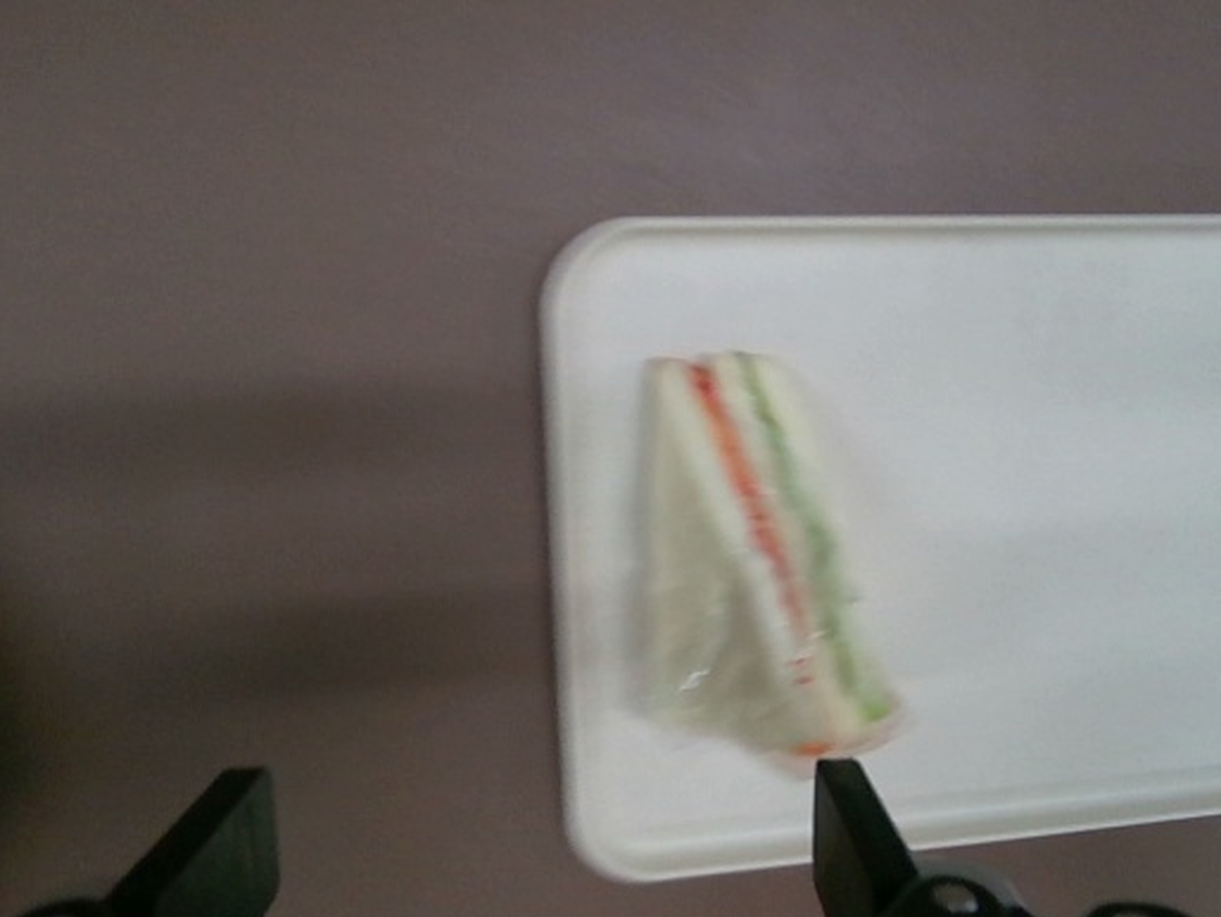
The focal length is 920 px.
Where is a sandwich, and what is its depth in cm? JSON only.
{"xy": [756, 561], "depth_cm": 30.6}
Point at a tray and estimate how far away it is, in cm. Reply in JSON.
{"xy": [1136, 481], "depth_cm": 38.7}
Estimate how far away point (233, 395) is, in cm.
32.7
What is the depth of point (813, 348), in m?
0.354
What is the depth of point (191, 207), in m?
0.313
